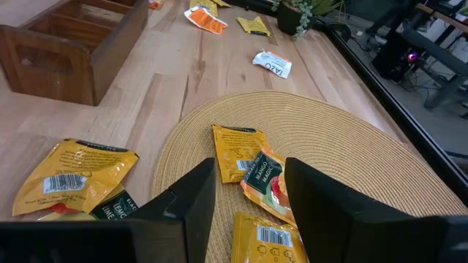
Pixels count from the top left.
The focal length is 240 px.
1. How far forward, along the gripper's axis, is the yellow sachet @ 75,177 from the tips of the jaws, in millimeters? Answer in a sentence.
The along-axis distance from the fingertips to the yellow sachet @ 75,177 works out to 50 mm.
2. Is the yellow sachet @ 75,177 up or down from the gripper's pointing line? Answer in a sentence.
For pointing at the yellow sachet @ 75,177, the required vertical shift in the gripper's frame is down.
